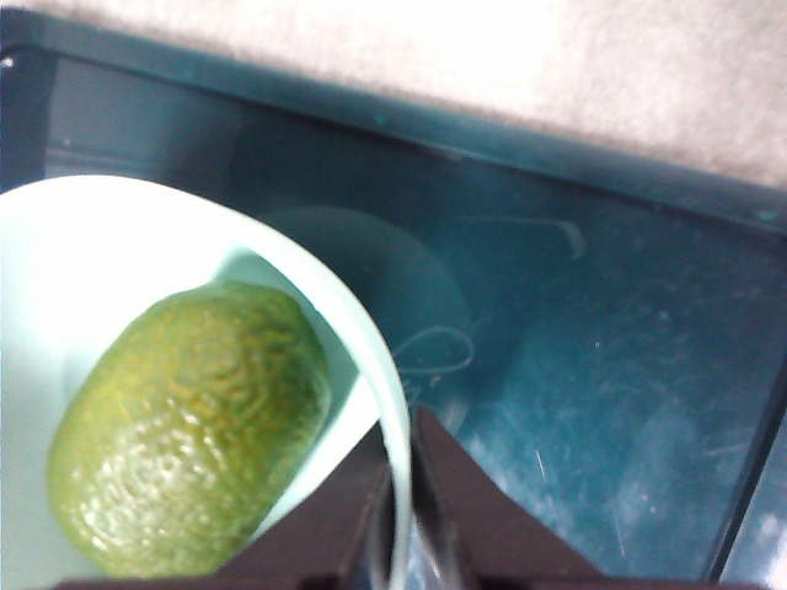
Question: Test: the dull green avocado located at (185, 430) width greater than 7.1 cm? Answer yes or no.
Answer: no

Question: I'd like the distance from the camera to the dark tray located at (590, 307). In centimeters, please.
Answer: Depth: 14.3 cm.

